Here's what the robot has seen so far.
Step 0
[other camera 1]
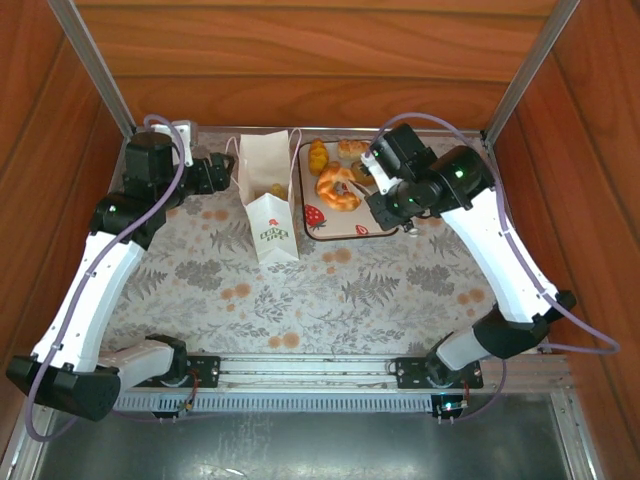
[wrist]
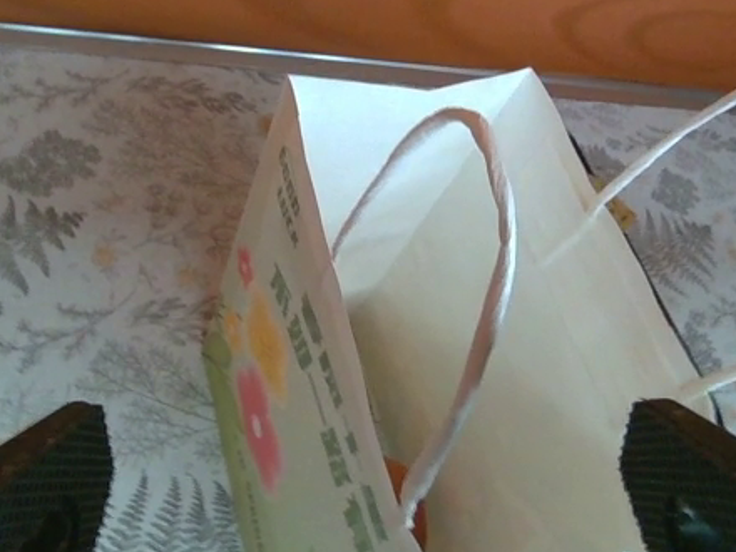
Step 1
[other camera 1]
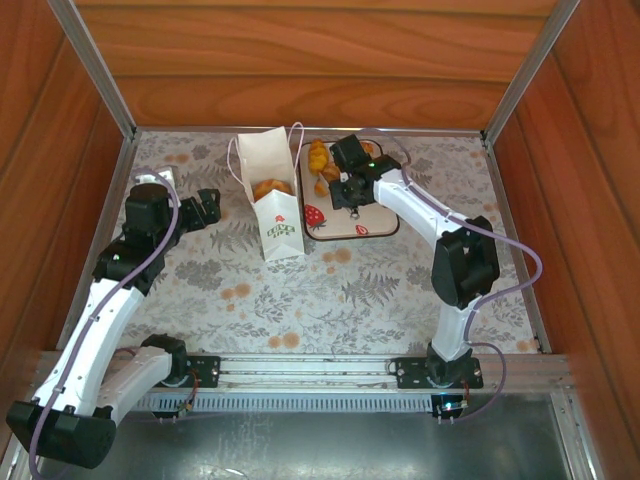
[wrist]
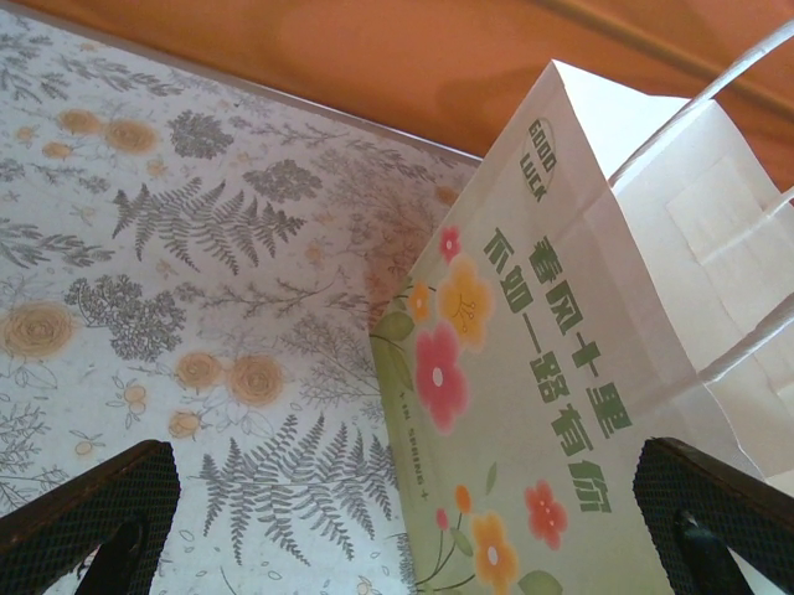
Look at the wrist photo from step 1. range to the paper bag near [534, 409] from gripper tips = 147 millimetres
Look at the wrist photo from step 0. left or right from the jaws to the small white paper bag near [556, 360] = Right
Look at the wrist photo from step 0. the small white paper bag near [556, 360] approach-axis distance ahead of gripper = 147 millimetres
